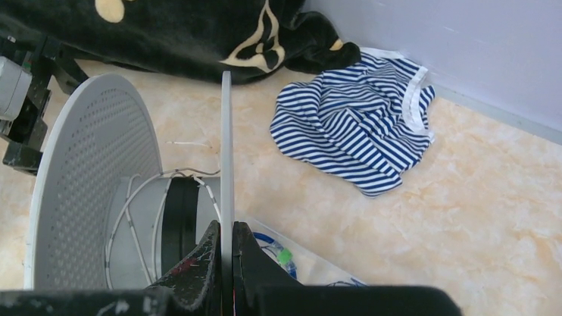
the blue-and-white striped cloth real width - 0.215 m
